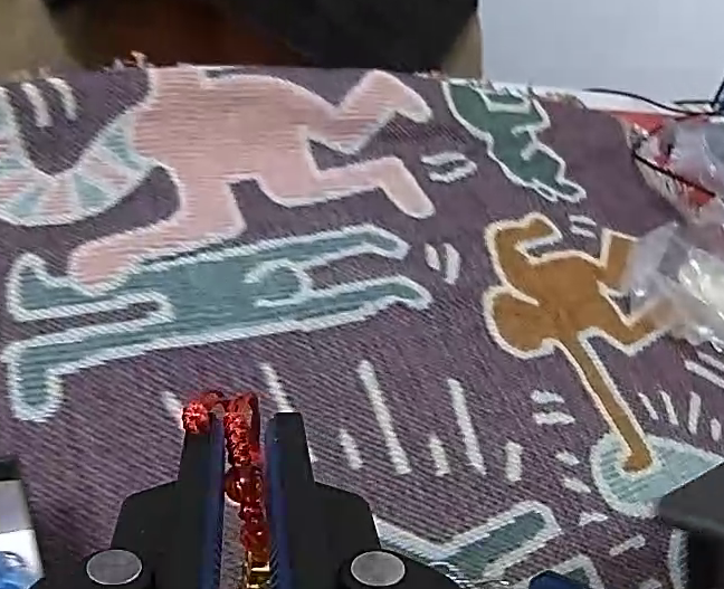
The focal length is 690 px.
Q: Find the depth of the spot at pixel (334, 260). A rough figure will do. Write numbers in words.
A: Three hundred eighty millimetres
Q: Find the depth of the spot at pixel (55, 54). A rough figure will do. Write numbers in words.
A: Five hundred nine millimetres
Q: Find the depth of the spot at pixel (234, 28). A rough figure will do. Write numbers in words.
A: Five hundred ninety-six millimetres
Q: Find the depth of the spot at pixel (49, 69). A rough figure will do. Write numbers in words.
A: Five hundred thirteen millimetres
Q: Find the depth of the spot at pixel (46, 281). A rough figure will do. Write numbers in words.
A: Three hundred ten millimetres
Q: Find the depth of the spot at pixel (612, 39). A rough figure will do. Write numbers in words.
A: One thousand forty-four millimetres
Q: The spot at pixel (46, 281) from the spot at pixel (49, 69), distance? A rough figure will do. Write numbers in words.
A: Two hundred ninety-three millimetres
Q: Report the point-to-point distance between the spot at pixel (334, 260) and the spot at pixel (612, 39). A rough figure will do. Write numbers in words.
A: Eight hundred ninety-two millimetres
